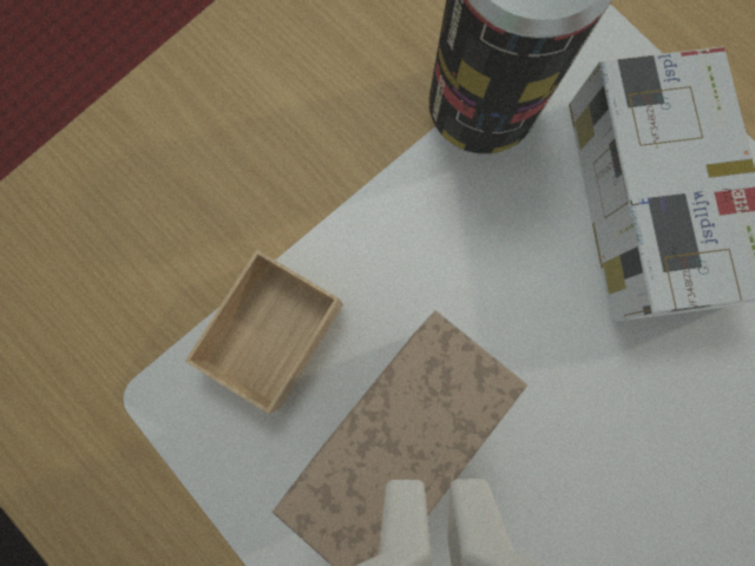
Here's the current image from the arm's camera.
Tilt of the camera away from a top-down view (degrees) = 9
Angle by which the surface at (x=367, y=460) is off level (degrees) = 0
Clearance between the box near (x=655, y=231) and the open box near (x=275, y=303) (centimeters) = 15
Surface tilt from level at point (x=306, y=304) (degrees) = 0
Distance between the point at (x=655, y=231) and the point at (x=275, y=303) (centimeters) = 20
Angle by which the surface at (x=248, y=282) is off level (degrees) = 89
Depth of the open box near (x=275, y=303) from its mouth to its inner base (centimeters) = 3
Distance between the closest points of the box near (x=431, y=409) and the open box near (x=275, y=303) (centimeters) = 3
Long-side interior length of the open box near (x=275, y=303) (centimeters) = 7
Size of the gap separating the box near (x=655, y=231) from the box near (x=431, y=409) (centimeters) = 9
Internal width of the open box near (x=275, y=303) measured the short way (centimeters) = 5
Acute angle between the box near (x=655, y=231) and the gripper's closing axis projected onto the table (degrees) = 84
